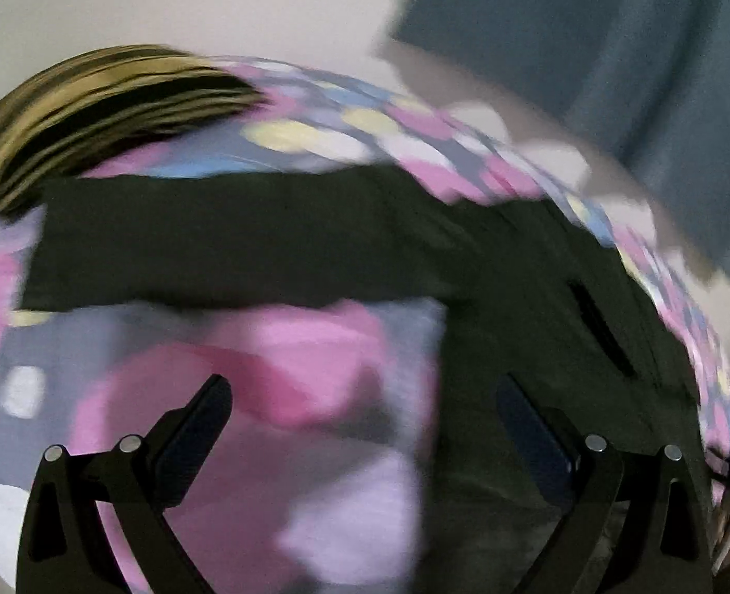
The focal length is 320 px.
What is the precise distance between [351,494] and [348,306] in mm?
122

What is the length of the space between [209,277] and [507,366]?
20.7cm

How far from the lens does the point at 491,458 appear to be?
0.499ft

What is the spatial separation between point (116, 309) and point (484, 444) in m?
0.232

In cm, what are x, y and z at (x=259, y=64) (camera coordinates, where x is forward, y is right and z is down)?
(55.4, -23.5, -51.6)

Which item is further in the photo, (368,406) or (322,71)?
(322,71)

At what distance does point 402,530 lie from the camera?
0.132 meters

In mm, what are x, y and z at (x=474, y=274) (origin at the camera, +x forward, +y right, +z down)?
(256, 91, -18)

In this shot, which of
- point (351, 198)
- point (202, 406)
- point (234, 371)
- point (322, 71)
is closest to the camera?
point (202, 406)

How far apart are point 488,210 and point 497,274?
13.1 cm

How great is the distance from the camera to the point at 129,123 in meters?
0.233

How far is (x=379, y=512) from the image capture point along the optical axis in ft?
0.446

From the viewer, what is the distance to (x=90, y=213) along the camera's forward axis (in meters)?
0.188

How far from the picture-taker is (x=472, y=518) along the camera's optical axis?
132 millimetres

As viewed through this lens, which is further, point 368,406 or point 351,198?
point 351,198

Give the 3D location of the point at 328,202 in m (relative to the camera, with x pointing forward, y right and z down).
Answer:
(0.253, -0.029, -0.076)

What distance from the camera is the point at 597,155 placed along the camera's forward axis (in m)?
0.670

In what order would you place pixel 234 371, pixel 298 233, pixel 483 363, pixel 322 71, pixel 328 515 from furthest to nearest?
pixel 322 71 → pixel 298 233 → pixel 483 363 → pixel 234 371 → pixel 328 515

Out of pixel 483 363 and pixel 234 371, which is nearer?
pixel 234 371

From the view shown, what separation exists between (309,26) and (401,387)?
0.877m

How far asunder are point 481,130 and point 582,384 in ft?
2.434

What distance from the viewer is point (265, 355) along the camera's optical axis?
175 millimetres

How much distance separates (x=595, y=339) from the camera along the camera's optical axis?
274 mm
